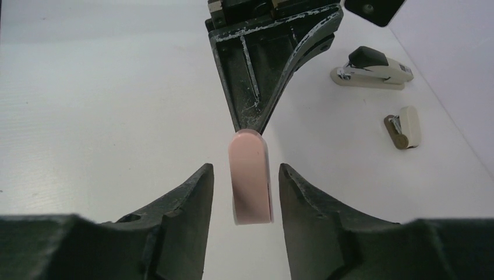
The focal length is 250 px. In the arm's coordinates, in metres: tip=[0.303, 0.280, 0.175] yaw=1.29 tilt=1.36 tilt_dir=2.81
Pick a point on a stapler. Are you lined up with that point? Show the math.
Stapler: pixel (373, 71)
Spot straight below the gripper: (246, 169)
Error right in the image ≈ 0.250 m
Error up in the image ≈ 0.241 m
Image right, in the arm's axes = (cos(yaw), sin(yaw)) = (cos(1.29), sin(1.29)) = (0.277, 0.961)
Image up, in the arm's axes = (-sin(yaw), cos(yaw)) = (-0.961, 0.277)
Move = error right × image right + error up × image up = 0.250 × (0.277, 0.961) + 0.241 × (-0.961, 0.277) = (-0.162, 0.307) m
New position = tip + move = (0.303, 0.280) + (-0.162, 0.307) = (0.141, 0.587) m
Distance to move = √((-0.162)² + 0.307²) = 0.347 m
Lined up (within 0.02 m)? 0.347 ≥ 0.02, so no
